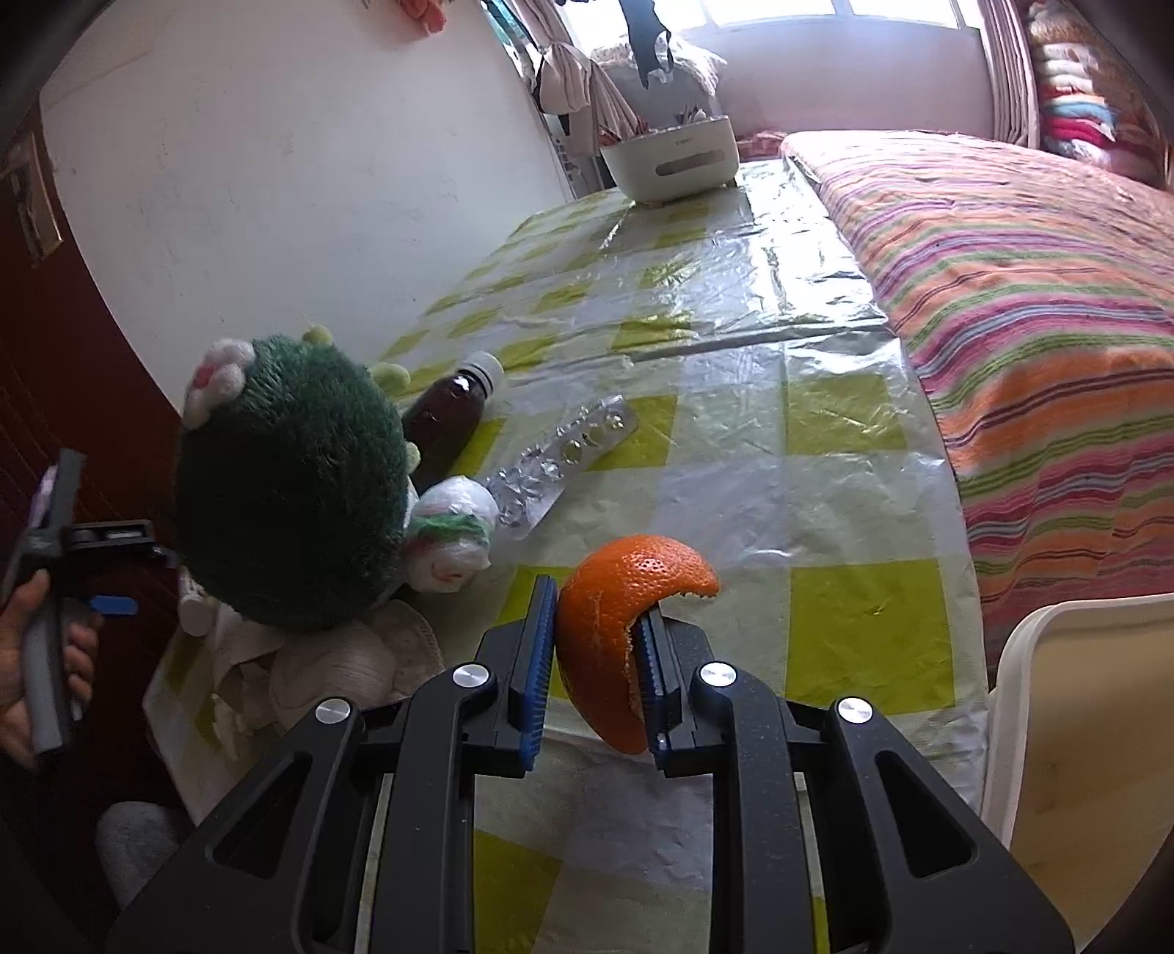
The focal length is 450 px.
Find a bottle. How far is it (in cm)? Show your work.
Pixel: (442, 419)
Endpoints: (416, 400), (472, 434)
Span in the image = √((472 − 416)² + (434 − 400)²) = 66 px
Actual span ≈ 4.0 cm
Depth = focal length × actual span / span in the image = 450 × 4.0 / 66 = 27.3 cm
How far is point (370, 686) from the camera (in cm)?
14.0
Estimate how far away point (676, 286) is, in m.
0.34
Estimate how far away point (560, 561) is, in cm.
18.4
